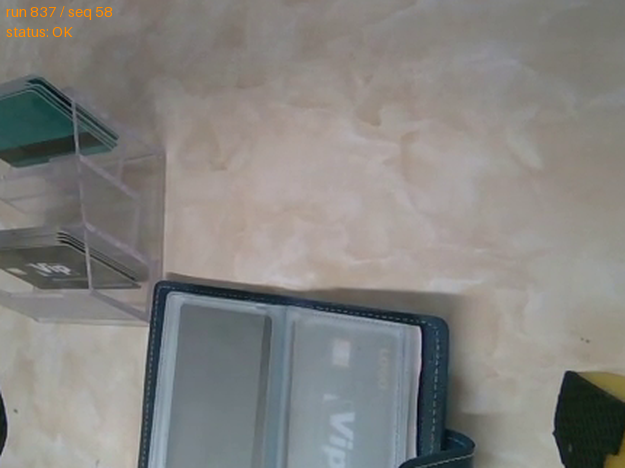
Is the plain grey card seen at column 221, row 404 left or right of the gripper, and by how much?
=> left by 26 mm
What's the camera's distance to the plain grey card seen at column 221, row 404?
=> 265 mm
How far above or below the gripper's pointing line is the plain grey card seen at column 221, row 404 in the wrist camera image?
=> down by 135 mm
